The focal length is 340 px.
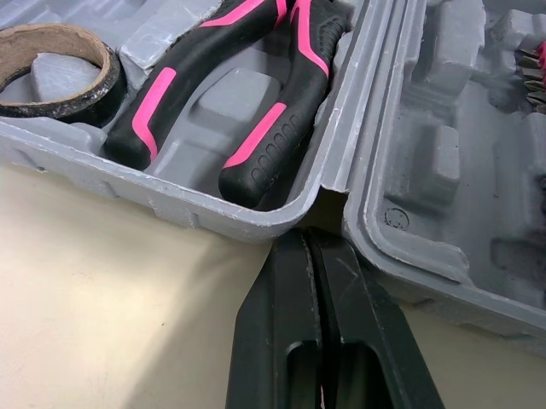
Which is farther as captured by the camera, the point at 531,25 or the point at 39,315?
the point at 531,25

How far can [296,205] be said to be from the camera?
75mm

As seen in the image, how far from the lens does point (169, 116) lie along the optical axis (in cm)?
9.8

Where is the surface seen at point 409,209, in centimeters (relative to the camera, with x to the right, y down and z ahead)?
(4.3, 0.2, 10.7)

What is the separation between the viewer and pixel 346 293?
0.06m

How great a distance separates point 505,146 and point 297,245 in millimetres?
97

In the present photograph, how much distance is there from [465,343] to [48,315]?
11.2 centimetres

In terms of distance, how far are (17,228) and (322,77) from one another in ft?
0.33

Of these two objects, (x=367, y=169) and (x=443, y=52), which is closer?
(x=367, y=169)

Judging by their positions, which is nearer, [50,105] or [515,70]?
[50,105]

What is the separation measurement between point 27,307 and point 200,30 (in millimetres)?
96

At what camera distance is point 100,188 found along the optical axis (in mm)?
90

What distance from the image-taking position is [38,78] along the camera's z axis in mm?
100

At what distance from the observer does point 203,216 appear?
0.08 meters

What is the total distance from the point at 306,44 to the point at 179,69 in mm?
42

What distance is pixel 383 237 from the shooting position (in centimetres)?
7.5

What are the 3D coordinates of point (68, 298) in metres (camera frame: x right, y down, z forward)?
(-0.056, 0.026, 0.091)

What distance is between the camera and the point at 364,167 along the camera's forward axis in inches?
3.30

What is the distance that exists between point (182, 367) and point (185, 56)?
0.292 feet

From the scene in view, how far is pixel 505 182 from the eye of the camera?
4.49 inches

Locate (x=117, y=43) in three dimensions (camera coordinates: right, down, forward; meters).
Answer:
(-0.052, -0.054, 0.111)
